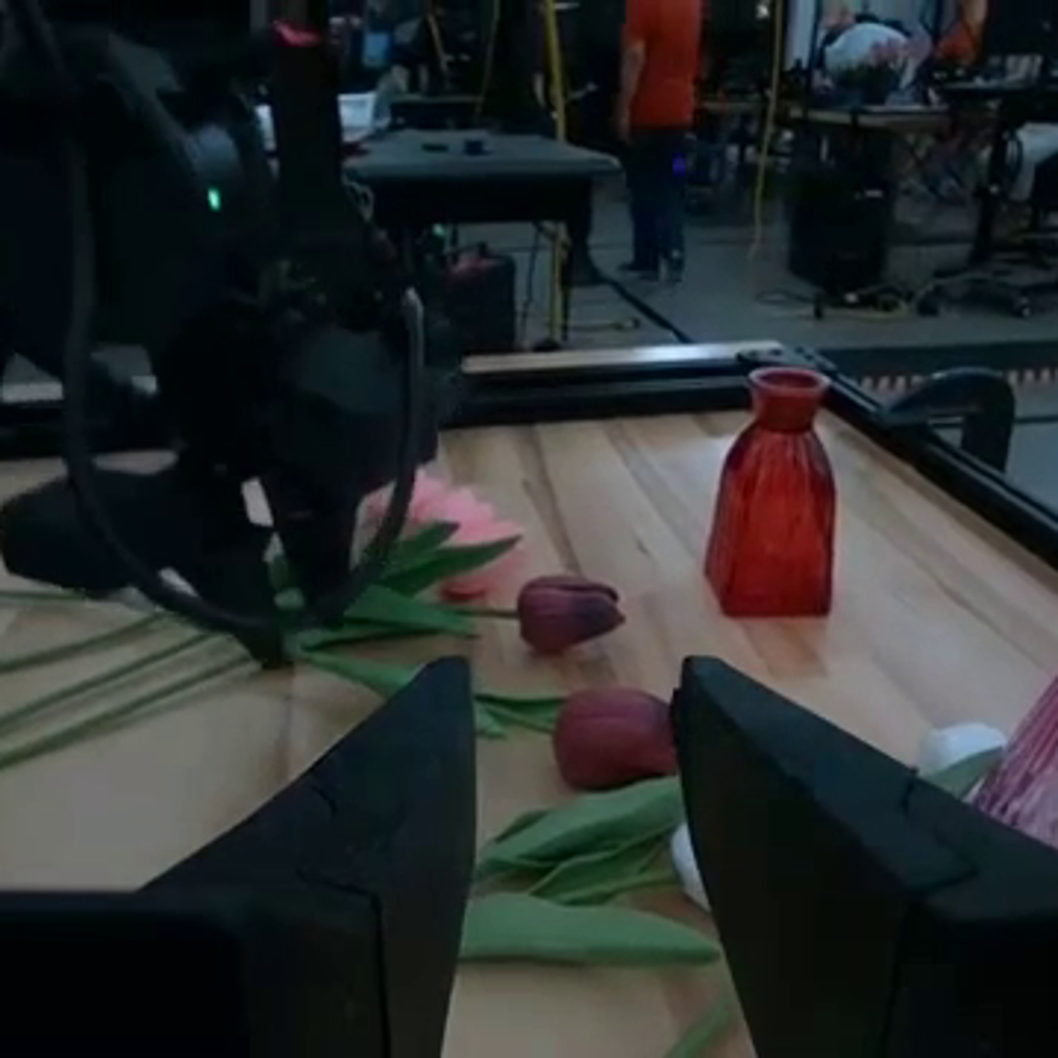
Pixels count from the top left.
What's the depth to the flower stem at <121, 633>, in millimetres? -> Looks like 450 mm.
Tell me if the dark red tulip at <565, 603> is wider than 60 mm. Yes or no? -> No
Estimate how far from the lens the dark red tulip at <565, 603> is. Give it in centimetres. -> It's about 41.5 cm away.
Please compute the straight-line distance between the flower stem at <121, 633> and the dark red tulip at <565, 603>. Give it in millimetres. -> ~210 mm
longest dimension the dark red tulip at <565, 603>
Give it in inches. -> Best guess, 1.8 in.
